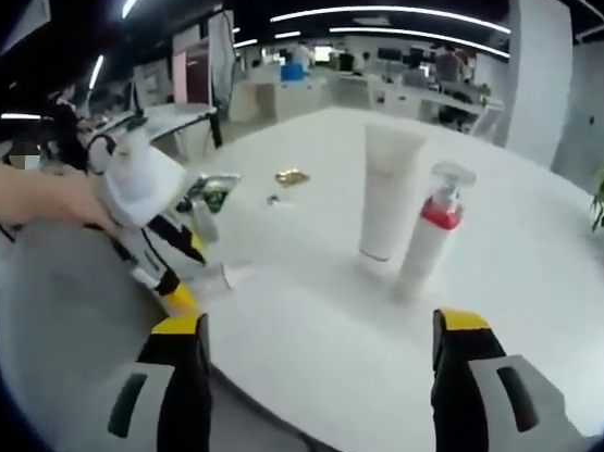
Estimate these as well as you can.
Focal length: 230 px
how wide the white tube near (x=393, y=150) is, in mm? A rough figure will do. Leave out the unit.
50
